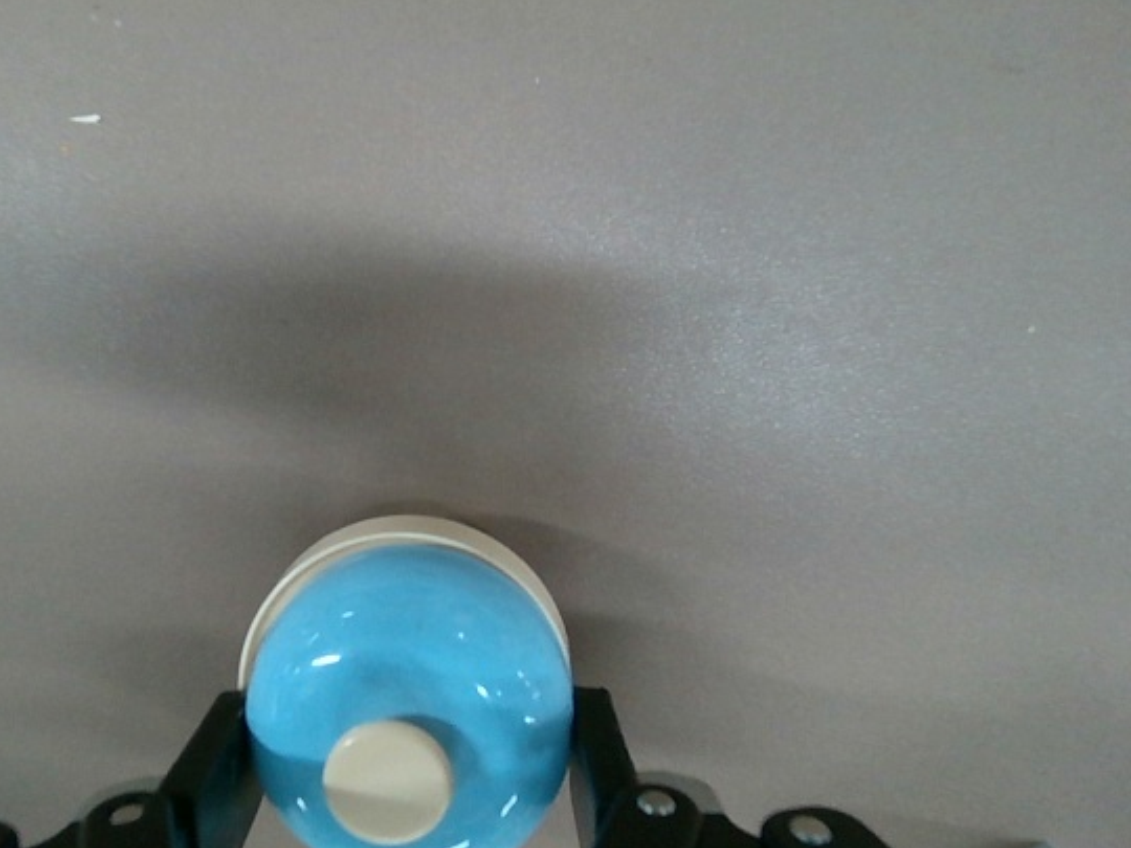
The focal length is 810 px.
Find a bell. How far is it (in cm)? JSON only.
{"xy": [403, 731], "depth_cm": 12.1}
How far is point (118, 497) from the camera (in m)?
0.18
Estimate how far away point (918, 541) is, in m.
0.17
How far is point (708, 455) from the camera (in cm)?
17.0
